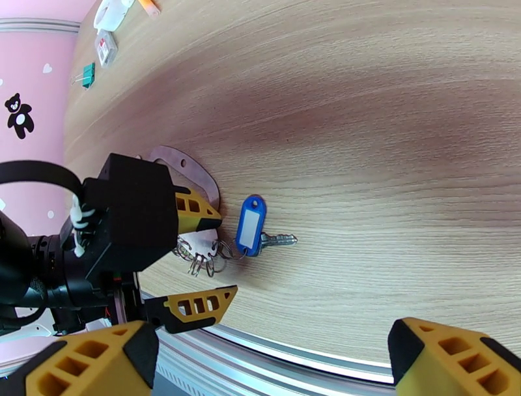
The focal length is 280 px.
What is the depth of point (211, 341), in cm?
27.5
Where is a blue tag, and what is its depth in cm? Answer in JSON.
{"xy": [254, 206], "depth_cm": 21.1}
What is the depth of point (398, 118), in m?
0.145
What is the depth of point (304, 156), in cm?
18.4
